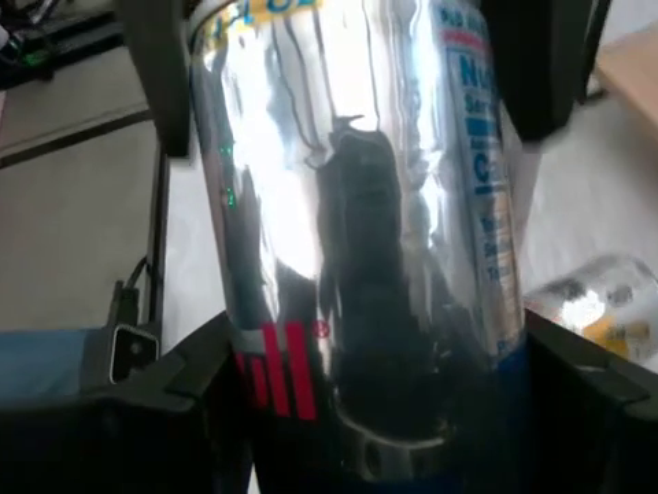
Estimate the camera's range to pixel x=481, y=283. (in inches) Leave out the unit.
2.7
Estimate the camera's range to pixel x=469, y=361. (in inches) Leave out the unit.
2.6
Estimate the camera's range to pixel x=70, y=62. (in inches) Leave out the unit.
22.4
Estimate the camera's range to pixel x=110, y=266. (in inches) Leave out the unit.
56.7
Estimate the camera's range to pixel x=285, y=91. (in inches) Leave out the unit.
2.7
Estimate the camera's range to pixel x=305, y=306. (in inches) Leave out the unit.
2.7
How far is pixel x=305, y=306 from pixel x=285, y=91 (inches)? Leave out the unit.
1.3
What's the distance to pixel x=199, y=332 from the camera position (inches)? Leave out the unit.
3.2
